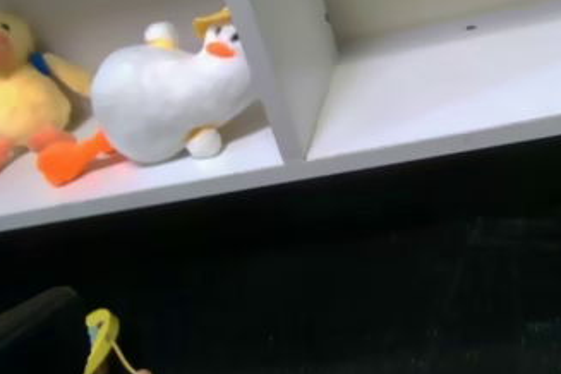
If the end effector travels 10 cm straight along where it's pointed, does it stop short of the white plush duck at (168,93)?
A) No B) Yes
B
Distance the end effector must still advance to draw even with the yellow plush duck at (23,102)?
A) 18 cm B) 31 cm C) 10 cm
B
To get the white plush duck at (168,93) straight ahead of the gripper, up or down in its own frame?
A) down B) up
A
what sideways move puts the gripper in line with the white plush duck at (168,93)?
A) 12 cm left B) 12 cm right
A
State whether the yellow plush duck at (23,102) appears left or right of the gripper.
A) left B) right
A
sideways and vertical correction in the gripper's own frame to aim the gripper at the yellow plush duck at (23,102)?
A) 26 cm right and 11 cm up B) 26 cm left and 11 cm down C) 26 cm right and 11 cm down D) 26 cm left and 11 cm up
B
